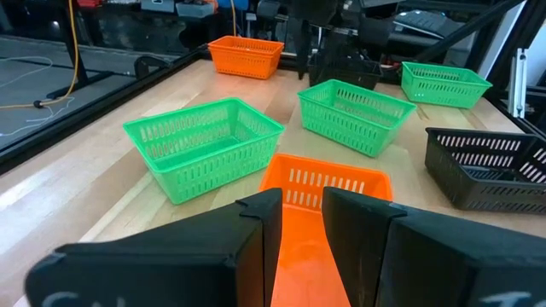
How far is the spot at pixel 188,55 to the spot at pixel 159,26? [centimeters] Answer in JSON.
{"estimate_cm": 275.4}

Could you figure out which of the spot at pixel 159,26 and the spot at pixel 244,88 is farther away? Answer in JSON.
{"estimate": "spot at pixel 159,26"}

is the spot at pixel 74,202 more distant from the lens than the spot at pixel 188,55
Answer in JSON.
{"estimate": false}

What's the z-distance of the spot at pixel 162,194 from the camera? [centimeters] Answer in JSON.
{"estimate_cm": 30.8}

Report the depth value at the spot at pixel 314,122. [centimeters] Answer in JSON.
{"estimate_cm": 44.1}

